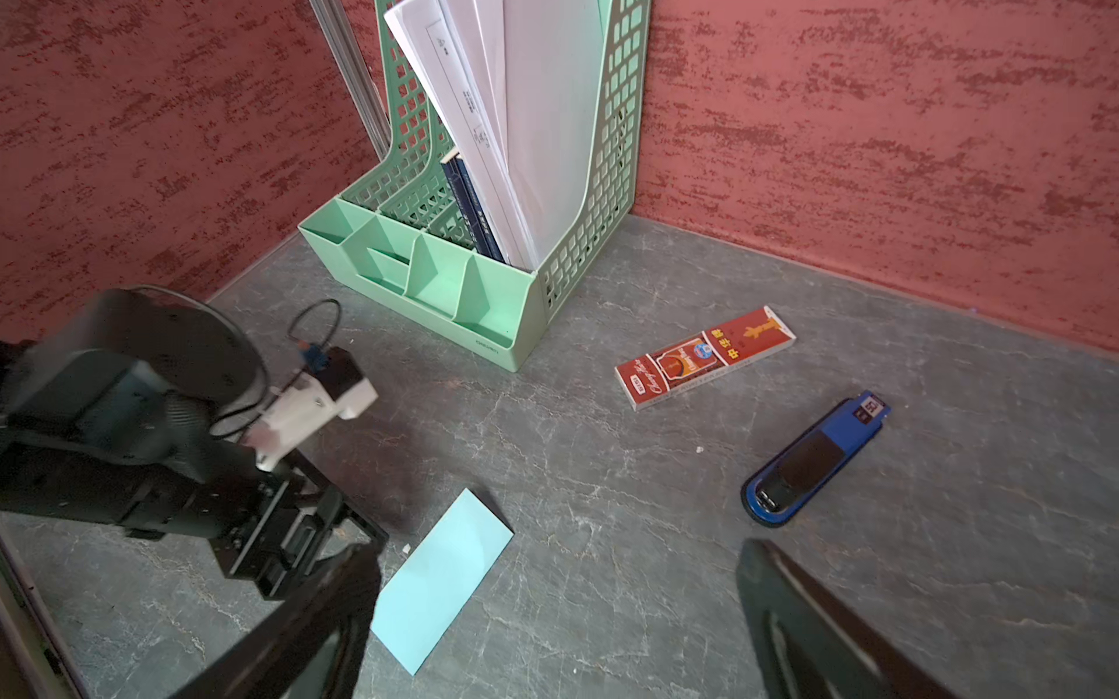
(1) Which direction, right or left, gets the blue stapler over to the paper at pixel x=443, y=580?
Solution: left
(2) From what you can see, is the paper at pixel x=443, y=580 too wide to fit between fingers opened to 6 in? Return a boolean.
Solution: false
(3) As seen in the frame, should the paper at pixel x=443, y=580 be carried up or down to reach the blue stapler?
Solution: up
